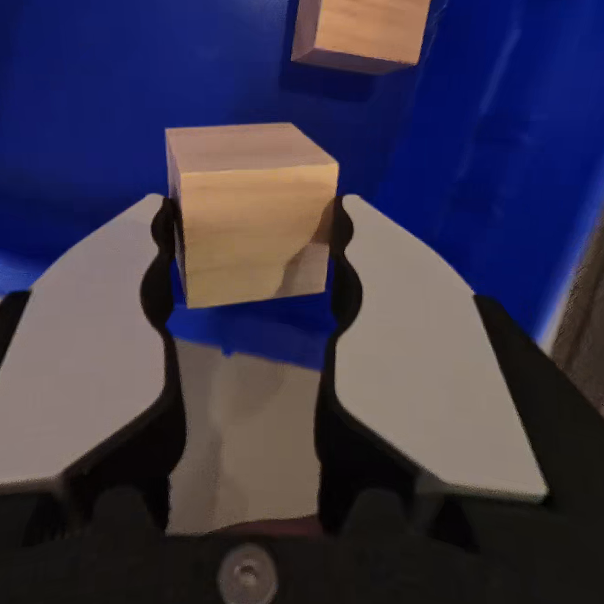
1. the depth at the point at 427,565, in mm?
56 mm
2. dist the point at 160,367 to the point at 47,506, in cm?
2 cm
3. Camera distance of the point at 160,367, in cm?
8 cm
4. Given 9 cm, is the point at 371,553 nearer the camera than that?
yes
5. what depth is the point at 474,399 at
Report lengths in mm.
78 mm
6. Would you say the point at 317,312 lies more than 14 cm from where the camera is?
yes
